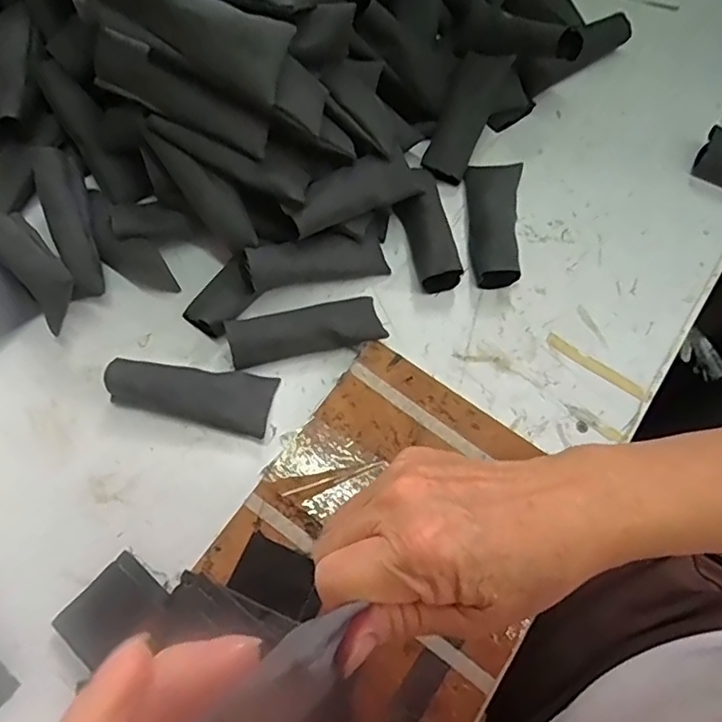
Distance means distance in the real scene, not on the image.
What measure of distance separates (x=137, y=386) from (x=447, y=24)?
0.399 metres

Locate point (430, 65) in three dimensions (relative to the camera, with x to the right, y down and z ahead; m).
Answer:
(0.053, -0.226, 0.448)

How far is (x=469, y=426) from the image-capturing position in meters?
0.383

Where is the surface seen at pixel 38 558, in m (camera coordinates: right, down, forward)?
(-0.195, 0.120, 0.354)

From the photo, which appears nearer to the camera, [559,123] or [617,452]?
[617,452]

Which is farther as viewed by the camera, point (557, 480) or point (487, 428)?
point (487, 428)

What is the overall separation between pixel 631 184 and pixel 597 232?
0.053 metres

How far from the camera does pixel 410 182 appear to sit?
0.421 metres

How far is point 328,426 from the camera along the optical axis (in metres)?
0.380

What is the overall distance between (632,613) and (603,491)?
8.36 inches

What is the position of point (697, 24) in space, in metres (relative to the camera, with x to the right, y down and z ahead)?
(0.294, -0.294, 0.512)

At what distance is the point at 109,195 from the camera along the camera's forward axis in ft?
1.441

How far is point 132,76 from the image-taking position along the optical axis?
13.37 inches

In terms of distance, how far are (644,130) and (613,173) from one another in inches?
2.10

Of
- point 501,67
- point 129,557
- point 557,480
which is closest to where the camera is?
point 557,480

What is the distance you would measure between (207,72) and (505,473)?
26.9 cm

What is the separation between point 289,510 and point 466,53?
0.388m

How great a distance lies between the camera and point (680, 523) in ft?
0.752

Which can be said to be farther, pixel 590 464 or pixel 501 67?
pixel 501 67

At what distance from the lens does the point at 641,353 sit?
41.9 centimetres

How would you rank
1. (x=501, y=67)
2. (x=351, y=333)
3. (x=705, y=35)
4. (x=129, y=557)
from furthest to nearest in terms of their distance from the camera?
(x=705, y=35) > (x=501, y=67) > (x=351, y=333) > (x=129, y=557)

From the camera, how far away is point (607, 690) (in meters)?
0.353

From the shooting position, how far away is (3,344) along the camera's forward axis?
40.5cm
